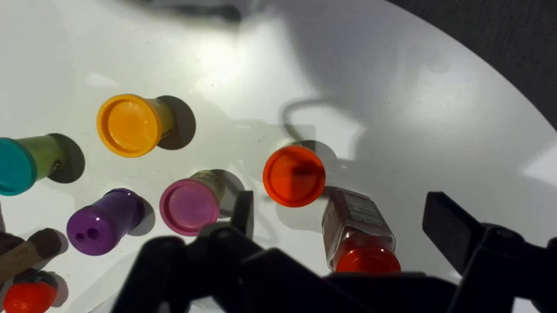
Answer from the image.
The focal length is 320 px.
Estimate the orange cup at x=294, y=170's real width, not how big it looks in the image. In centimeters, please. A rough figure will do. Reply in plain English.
In reality, the orange cup at x=294, y=170 is 5 cm wide.
